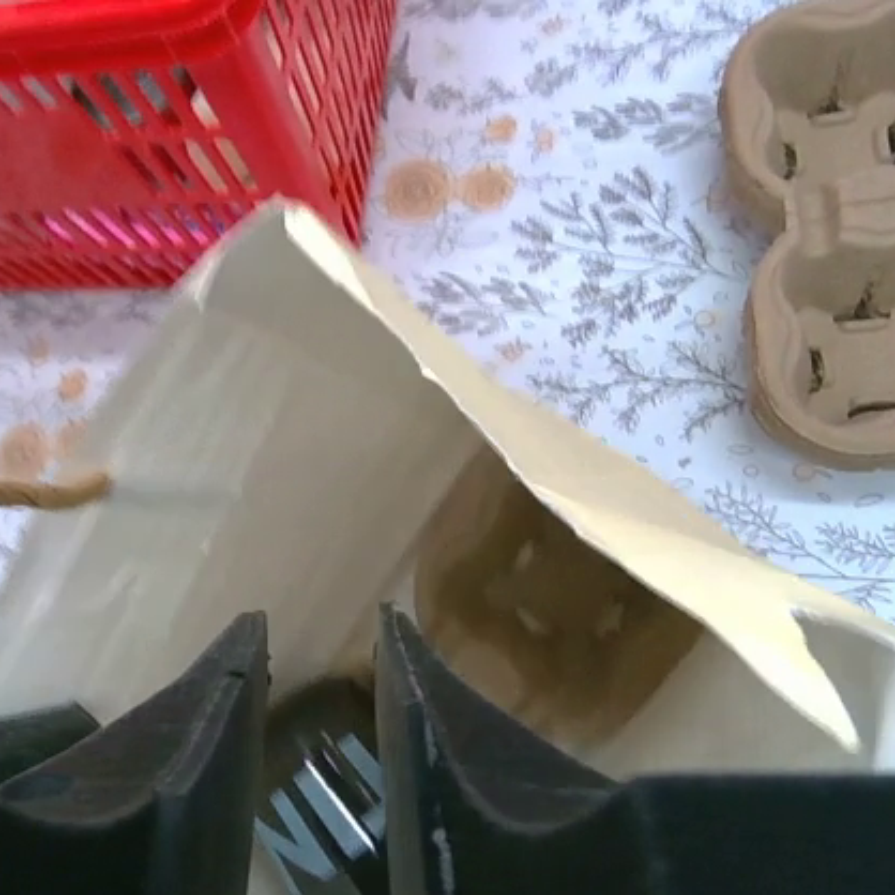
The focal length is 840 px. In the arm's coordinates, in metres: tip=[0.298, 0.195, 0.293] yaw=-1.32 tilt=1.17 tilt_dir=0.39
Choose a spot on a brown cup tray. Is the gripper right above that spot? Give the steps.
Brown cup tray: at (863, 108)
Spot straight below the gripper: (506, 713)
Gap right in the picture ~ 0.186 m
Gap up in the picture ~ 0.275 m
Picture right, in the arm's axes = (cos(yaw), sin(yaw)) = (cos(-1.32), sin(-1.32)) = (0.248, -0.969)
Picture up, in the arm's axes = (-sin(yaw), cos(yaw)) = (0.969, 0.248)
Move = gap right * picture right + gap up * picture up = 0.186 * (0.248, -0.969) + 0.275 * (0.969, 0.248) = (0.313, -0.112) m
Target = tip + move = (0.298, 0.195) + (0.313, -0.112) = (0.611, 0.083) m
Length of the move = sqrt(0.313**2 + (-0.112)**2) = 0.332 m
Lined up (within 0.02 m)? 0.332 >= 0.02, so no
